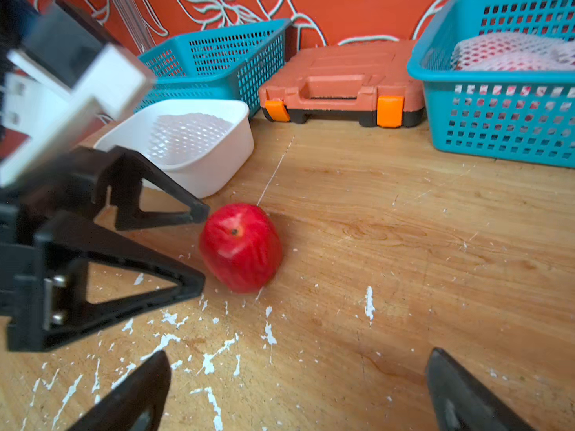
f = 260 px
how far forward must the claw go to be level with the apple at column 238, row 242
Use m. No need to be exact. That'd be 0.12 metres.
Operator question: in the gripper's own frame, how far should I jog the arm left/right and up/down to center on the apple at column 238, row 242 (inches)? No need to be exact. It's 2 inches left and 1 inch down in the gripper's frame.
